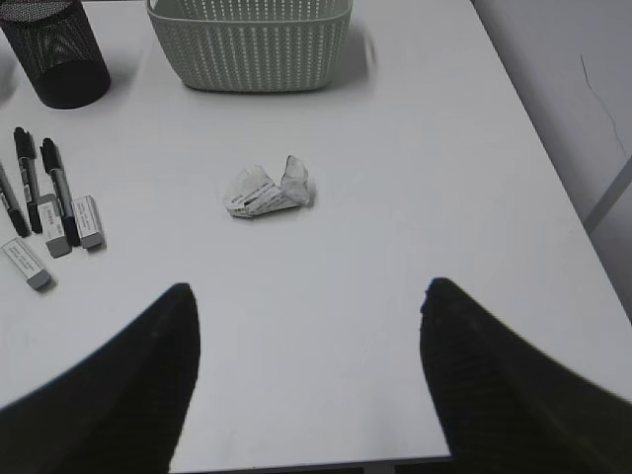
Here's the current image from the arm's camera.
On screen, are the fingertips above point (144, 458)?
yes

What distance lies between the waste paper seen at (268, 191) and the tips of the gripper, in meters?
0.305

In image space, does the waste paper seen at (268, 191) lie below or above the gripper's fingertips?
above

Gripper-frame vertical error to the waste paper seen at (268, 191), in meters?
down 0.078

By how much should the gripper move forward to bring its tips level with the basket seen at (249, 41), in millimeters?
397

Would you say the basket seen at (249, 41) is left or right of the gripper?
left

